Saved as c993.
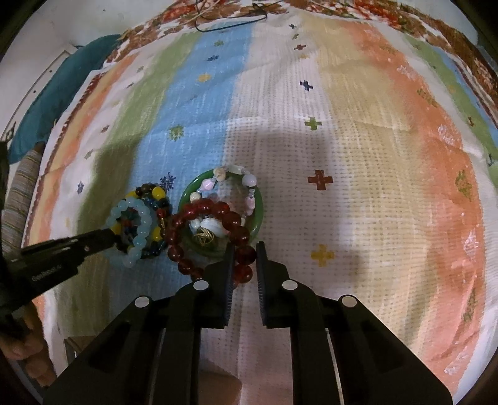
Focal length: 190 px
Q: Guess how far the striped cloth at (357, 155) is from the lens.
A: About 0.141 meters.
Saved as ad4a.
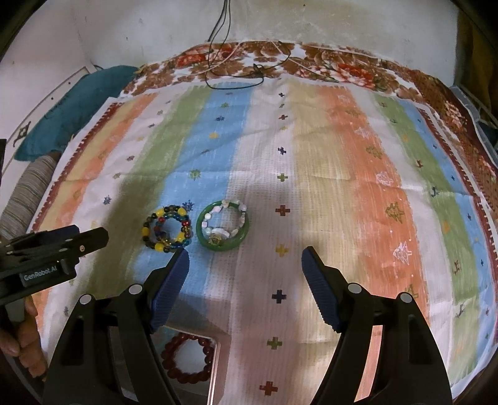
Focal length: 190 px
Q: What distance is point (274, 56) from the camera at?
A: About 0.578 meters from the camera.
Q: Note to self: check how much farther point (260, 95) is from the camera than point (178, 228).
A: It's 0.183 meters deeper.
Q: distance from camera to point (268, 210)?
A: Looks like 0.262 meters.
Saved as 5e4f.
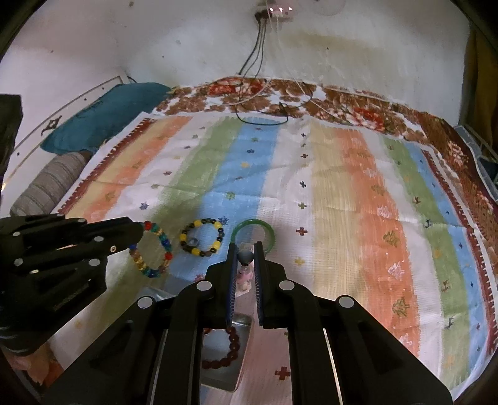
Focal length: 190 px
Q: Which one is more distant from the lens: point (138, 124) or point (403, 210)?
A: Point (138, 124) sits farther back.
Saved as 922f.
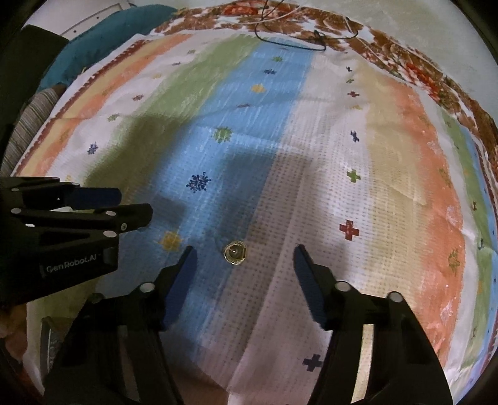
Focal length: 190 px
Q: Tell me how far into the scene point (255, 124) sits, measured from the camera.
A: Close to 0.198 meters.
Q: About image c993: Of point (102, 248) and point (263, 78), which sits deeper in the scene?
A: point (263, 78)
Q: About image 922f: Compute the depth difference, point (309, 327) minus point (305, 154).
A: Approximately -0.063 meters.
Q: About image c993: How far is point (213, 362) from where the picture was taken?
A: Maybe 0.111 meters.
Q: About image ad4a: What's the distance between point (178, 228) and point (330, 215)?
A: About 0.213 meters.
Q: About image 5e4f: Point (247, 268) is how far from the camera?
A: Maybe 0.128 meters.
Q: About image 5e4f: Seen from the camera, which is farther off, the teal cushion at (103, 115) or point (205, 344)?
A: The teal cushion at (103, 115), I'd say.
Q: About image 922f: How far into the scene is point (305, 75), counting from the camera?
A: Approximately 0.257 meters.
